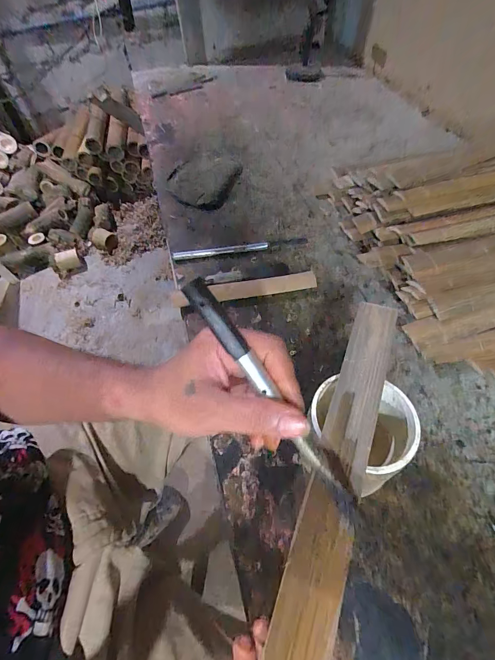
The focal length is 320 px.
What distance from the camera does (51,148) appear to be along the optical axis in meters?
1.323

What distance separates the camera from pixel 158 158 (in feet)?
2.440

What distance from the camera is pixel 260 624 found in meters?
0.225

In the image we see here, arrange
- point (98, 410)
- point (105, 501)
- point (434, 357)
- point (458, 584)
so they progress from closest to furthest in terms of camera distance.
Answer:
point (98, 410)
point (458, 584)
point (105, 501)
point (434, 357)

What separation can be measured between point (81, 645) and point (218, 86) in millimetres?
1161

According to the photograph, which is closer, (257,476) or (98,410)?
(98,410)

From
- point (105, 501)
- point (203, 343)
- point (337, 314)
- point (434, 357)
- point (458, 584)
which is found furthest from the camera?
point (337, 314)

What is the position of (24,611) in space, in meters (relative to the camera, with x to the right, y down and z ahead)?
(-0.183, 0.231, 0.267)

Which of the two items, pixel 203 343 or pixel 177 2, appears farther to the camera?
pixel 177 2

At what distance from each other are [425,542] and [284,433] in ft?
0.874

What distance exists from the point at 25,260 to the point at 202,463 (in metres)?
1.043

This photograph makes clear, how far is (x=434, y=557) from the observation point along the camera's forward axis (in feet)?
1.111

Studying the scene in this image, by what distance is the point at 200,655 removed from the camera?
375 mm

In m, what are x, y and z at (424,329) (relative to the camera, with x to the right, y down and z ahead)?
(0.244, -0.001, 0.452)

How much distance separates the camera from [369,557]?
33.8 cm

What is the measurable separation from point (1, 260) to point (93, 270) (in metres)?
0.344

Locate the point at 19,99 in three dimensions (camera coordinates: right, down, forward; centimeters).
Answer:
(-110.6, -111.5, 153.5)

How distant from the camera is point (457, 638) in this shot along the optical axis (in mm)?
304

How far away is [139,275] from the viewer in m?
1.238

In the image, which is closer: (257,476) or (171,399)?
(171,399)

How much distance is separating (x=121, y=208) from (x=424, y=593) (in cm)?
154.8

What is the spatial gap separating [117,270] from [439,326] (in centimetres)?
113.9

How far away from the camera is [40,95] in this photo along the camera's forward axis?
5.059ft
